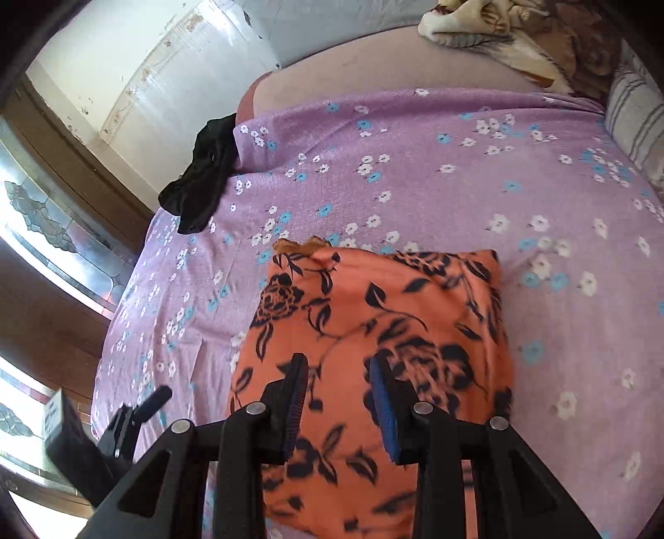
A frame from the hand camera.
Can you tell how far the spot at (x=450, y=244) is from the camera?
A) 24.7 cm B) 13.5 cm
A

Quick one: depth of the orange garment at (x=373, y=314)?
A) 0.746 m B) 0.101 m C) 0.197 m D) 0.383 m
C

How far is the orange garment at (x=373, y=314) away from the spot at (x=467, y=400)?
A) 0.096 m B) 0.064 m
A

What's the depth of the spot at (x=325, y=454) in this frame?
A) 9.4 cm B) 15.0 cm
B

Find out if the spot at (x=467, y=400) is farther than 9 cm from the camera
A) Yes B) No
A

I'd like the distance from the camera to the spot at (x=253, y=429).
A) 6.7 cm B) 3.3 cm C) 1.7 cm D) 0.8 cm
A

